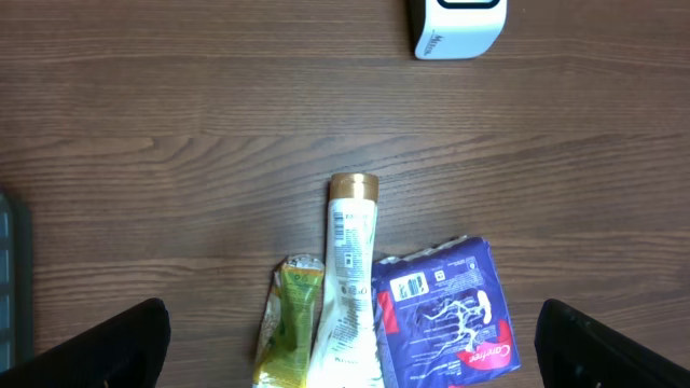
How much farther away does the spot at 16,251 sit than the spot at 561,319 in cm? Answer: 21.7
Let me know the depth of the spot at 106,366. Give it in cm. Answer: 6.9
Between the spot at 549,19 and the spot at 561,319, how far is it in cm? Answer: 48.5
